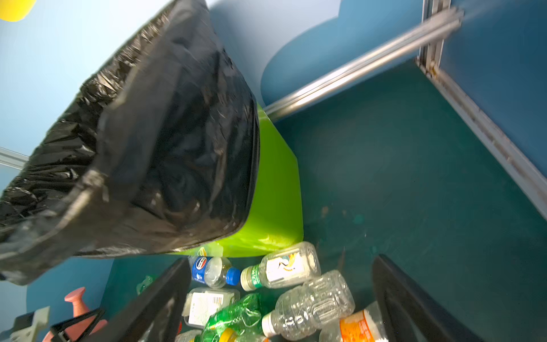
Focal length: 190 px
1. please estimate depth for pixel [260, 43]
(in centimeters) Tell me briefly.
I'd estimate 42.2 centimeters.
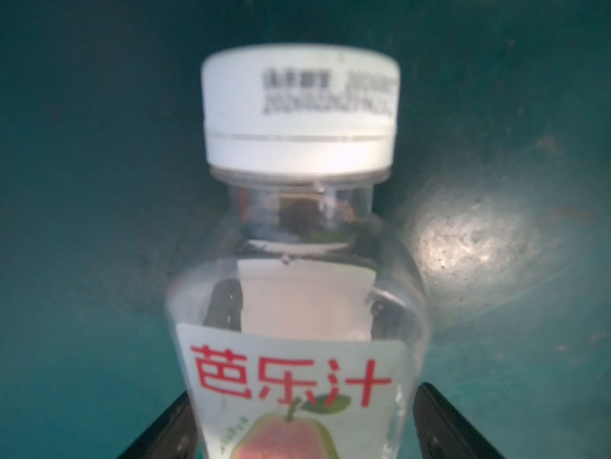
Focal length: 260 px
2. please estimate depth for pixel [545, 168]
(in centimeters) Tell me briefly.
I'd estimate 7.6 centimeters.
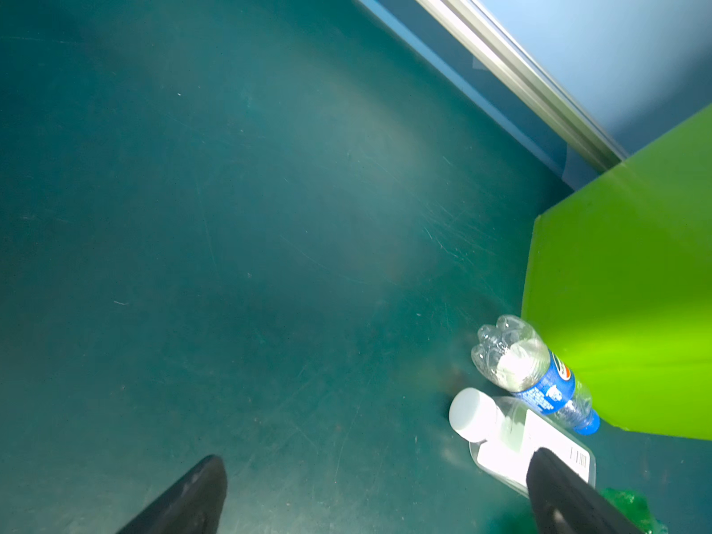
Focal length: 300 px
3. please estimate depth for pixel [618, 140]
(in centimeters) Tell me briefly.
I'd estimate 41.6 centimeters.
